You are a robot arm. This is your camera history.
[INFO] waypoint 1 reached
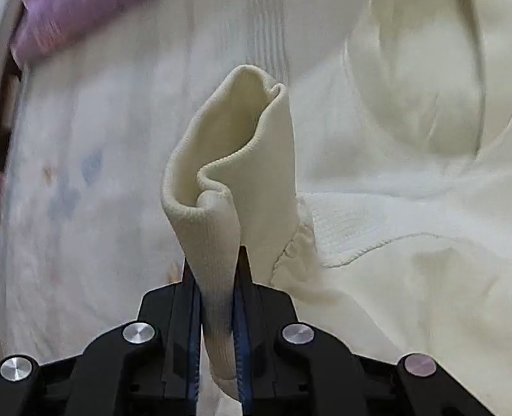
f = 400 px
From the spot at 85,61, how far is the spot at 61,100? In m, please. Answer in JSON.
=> {"estimate_m": 0.098}
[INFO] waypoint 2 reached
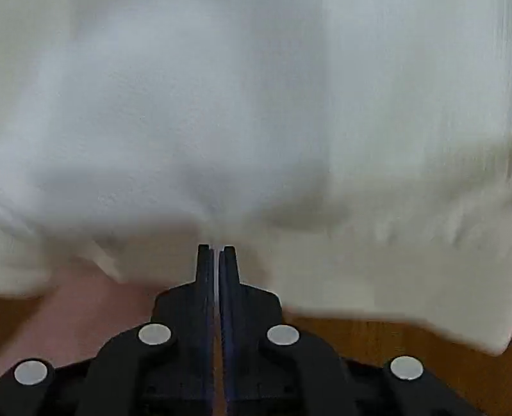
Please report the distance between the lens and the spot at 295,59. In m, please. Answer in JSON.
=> {"estimate_m": 0.133}
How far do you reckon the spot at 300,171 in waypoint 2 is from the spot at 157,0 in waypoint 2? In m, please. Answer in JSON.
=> {"estimate_m": 0.085}
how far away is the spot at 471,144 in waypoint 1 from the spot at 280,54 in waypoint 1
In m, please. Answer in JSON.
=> {"estimate_m": 0.225}
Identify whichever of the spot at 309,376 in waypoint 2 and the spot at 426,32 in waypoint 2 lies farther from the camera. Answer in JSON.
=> {"estimate": "spot at 426,32 in waypoint 2"}
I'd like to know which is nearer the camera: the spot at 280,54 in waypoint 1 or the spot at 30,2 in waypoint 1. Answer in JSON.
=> {"estimate": "spot at 280,54 in waypoint 1"}
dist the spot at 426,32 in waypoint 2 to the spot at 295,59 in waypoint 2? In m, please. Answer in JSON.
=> {"estimate_m": 0.050}
